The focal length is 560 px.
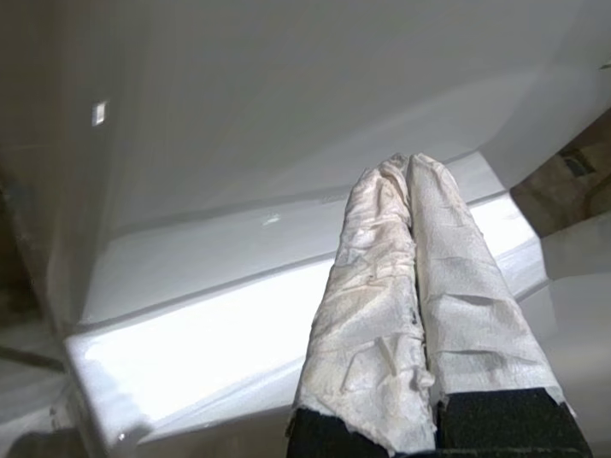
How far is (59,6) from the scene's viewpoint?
0.505 ft

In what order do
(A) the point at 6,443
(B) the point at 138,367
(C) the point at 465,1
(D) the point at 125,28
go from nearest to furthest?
(D) the point at 125,28, (C) the point at 465,1, (B) the point at 138,367, (A) the point at 6,443

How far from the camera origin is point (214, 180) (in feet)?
0.746

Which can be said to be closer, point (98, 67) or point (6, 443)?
point (98, 67)

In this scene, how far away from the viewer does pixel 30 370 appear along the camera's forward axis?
0.688 metres

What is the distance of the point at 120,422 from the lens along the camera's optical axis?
0.995 ft

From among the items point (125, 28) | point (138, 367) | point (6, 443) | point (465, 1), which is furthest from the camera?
point (6, 443)

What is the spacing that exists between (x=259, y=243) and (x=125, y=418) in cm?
11.6

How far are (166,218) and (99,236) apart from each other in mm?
27

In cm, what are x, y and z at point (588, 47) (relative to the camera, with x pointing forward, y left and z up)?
(29.0, -15.6, 10.1)

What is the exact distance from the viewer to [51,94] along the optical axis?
0.184 m

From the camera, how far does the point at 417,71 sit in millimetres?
223

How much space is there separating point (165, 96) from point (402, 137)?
141mm

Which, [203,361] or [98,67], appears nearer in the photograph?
[98,67]

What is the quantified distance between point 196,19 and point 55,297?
0.196m

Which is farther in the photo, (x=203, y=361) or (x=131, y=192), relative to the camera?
(x=203, y=361)

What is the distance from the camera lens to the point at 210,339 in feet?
1.111

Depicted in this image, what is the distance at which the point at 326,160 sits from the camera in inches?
10.10

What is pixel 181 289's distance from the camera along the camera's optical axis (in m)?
0.322

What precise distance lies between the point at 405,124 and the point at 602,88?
0.645ft

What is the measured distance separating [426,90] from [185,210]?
118mm

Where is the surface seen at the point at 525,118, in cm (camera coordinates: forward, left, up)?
(34.4, -14.2, 7.2)

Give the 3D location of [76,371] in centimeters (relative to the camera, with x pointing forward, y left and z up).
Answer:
(31.4, 12.4, -7.7)
